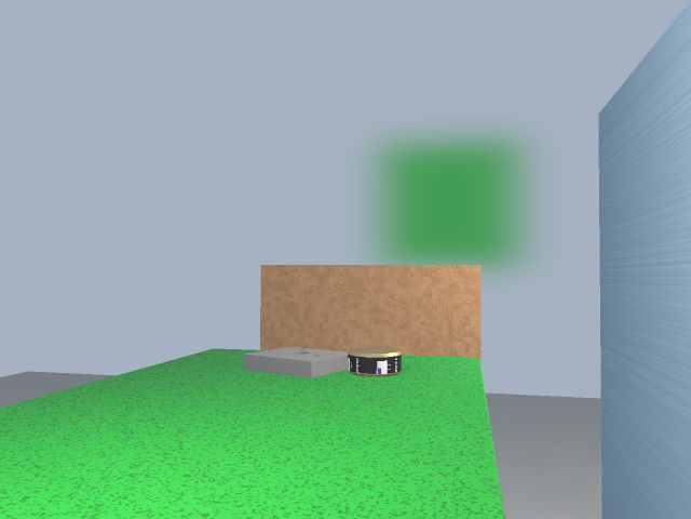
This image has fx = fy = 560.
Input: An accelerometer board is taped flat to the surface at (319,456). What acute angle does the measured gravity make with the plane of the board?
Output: ~90°
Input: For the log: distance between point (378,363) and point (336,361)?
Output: ~78 mm
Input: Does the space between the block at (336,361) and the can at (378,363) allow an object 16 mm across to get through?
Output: no
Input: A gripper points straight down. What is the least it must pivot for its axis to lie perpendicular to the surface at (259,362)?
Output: ~90°
